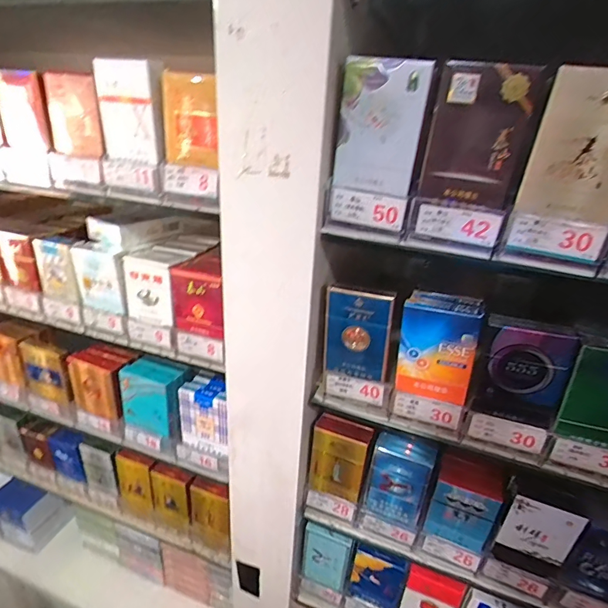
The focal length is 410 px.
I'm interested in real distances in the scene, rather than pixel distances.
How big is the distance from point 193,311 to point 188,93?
0.19 metres

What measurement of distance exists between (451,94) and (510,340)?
17.2 cm

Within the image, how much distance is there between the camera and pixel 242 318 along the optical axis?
1.193ft

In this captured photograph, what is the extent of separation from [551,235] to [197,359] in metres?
0.33

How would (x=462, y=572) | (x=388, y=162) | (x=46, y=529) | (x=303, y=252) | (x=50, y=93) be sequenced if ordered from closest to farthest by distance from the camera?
(x=388, y=162) → (x=303, y=252) → (x=50, y=93) → (x=462, y=572) → (x=46, y=529)

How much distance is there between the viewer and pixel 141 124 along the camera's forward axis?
0.34m

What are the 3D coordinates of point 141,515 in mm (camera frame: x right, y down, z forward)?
(-236, 307, 591)

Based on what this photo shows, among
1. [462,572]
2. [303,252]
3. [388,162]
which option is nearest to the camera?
[388,162]

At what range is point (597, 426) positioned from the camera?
299 millimetres

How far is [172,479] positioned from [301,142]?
0.47 meters

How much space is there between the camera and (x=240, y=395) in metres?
0.40

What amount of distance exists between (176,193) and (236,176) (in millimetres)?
71

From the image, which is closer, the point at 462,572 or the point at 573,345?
the point at 573,345

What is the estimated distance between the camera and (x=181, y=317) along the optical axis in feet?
1.33

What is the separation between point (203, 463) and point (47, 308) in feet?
0.84

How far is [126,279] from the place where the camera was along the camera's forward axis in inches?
16.43

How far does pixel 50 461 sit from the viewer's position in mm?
629

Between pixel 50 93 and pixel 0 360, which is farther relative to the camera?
pixel 0 360

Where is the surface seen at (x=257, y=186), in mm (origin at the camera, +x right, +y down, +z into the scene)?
(-35, -88, 305)

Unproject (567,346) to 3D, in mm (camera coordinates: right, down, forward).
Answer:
(183, 29, 282)

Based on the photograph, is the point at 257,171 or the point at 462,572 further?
the point at 462,572

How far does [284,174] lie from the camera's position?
293 mm

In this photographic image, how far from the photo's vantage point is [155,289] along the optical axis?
1.341ft
